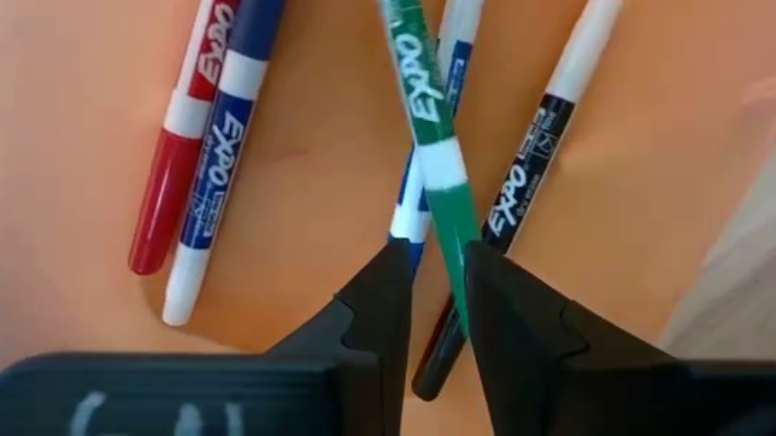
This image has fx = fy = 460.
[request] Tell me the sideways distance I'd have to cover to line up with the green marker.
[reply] Left: 6 mm
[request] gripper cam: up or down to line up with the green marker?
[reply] Up
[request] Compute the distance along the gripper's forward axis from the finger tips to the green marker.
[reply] Approximately 12 mm
